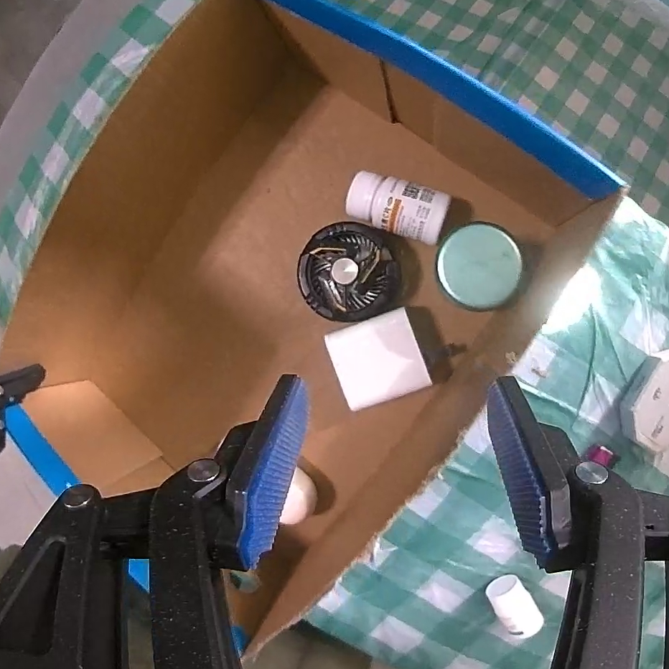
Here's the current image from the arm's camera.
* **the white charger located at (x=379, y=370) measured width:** 50 mm
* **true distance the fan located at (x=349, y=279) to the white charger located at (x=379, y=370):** 54 mm
